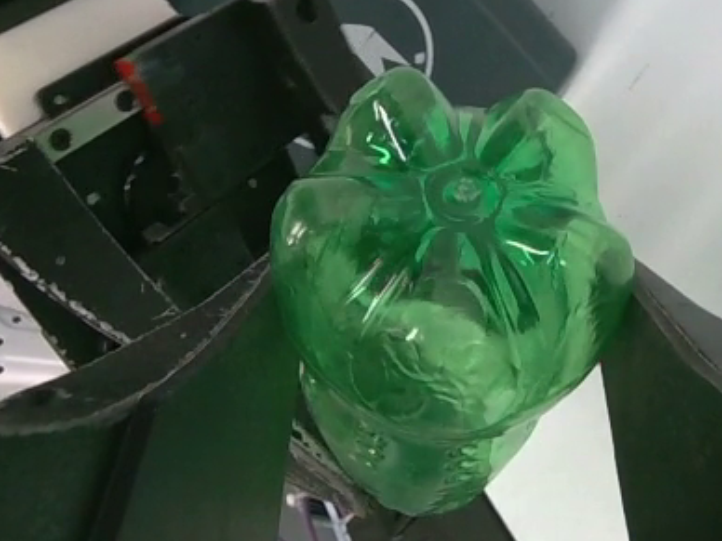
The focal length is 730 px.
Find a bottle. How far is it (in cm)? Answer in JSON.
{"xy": [453, 270], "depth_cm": 10.8}
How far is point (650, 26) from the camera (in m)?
0.615
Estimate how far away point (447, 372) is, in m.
0.104
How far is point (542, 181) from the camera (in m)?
0.122
